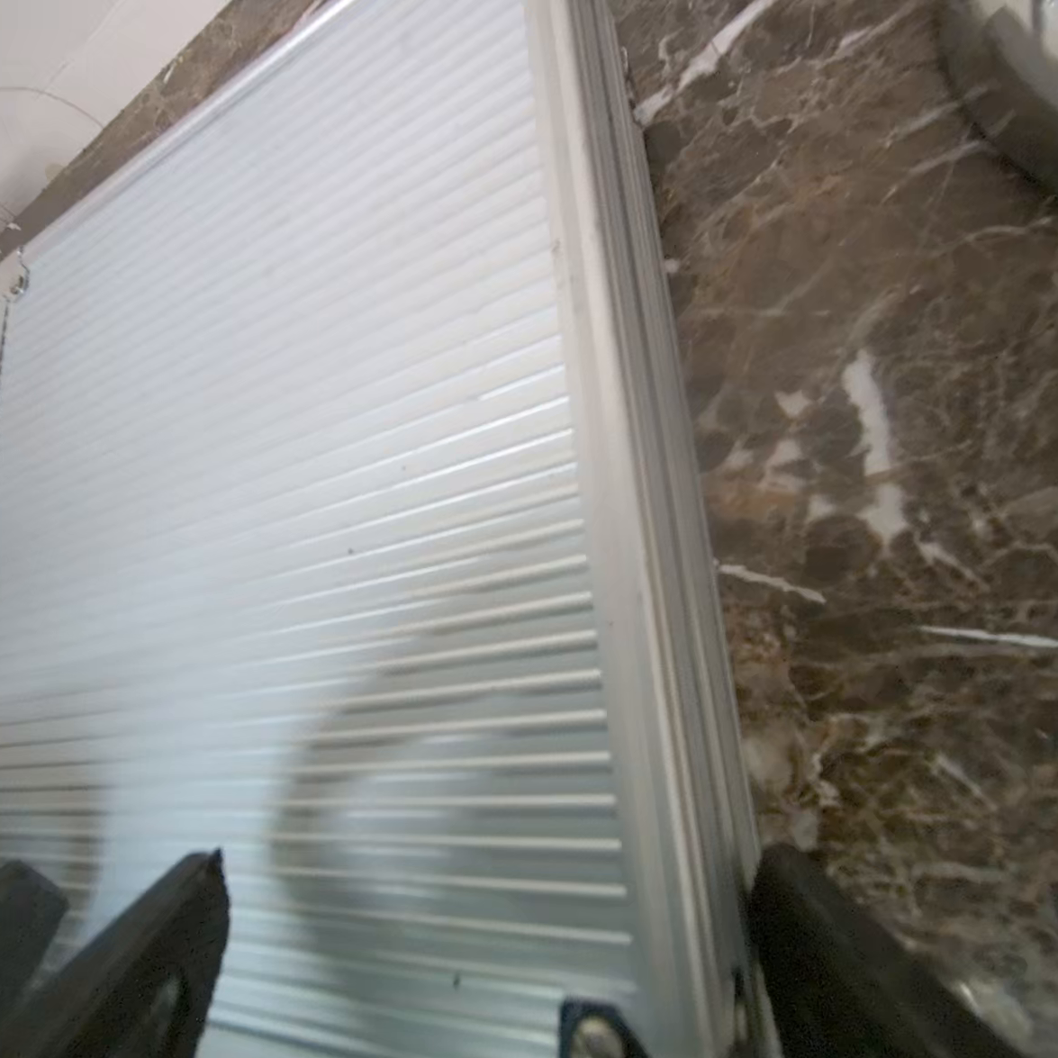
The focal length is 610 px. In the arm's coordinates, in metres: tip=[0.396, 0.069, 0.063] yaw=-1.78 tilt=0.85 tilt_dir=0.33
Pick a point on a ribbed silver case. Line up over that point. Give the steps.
Ribbed silver case: pixel (281, 466)
Spot straight below the gripper: (490, 881)
Error right in the image ≈ -0.041 m
Error up in the image ≈ 0.067 m
Image right, in the arm's axes = (cos(yaw), sin(yaw)) = (cos(-1.78), sin(-1.78)) = (-0.208, -0.978)
Image up, in the arm's axes = (-sin(yaw), cos(yaw)) = (0.978, -0.208)
Move = error right · image right + error up · image up = -0.041 · (-0.208, -0.978) + 0.067 · (0.978, -0.208) = (0.074, 0.026) m
New position = tip + move = (0.396, 0.069) + (0.074, 0.026) = (0.470, 0.095) m
Length of the move = √(0.074² + 0.026²) = 0.078 m
Lined up before the move (within 0.02 m)? 0.078 ≥ 0.02, so no
